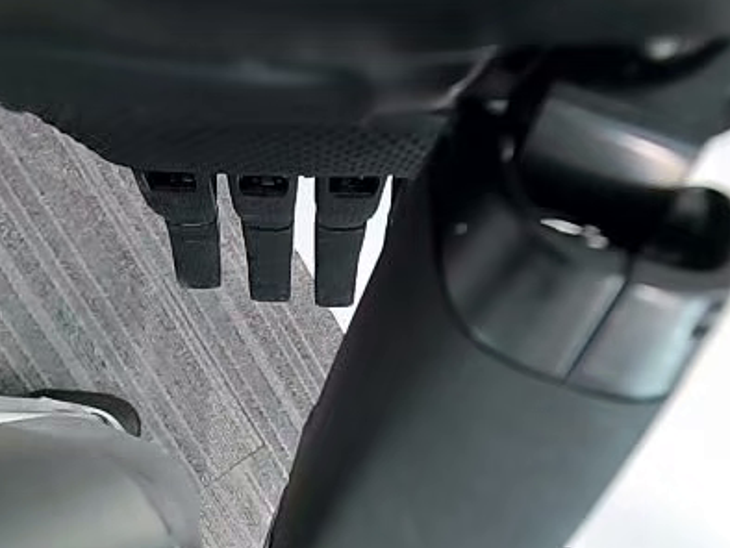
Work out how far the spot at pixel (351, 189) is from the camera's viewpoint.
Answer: Somewhere near 0.113 metres.
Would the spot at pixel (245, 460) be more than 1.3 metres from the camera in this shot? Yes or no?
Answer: No
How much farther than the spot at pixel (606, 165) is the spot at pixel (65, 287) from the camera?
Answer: by 0.495 metres
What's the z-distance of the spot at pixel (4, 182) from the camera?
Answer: Roughly 0.538 metres.
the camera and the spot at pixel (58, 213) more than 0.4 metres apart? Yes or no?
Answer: Yes
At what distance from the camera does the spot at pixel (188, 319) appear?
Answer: 0.587 metres or so.
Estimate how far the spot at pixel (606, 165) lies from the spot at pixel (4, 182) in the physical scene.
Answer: Looks like 0.625 metres.
